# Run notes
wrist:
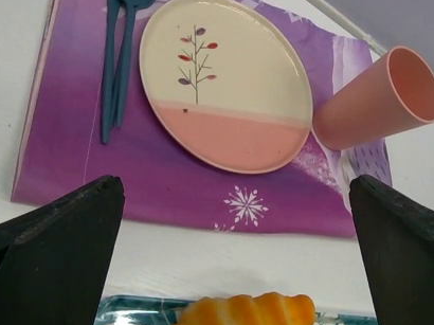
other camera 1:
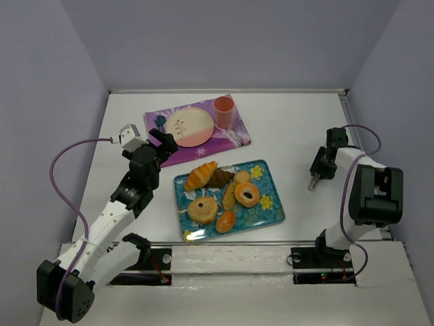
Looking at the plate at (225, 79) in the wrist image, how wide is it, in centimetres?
20.8
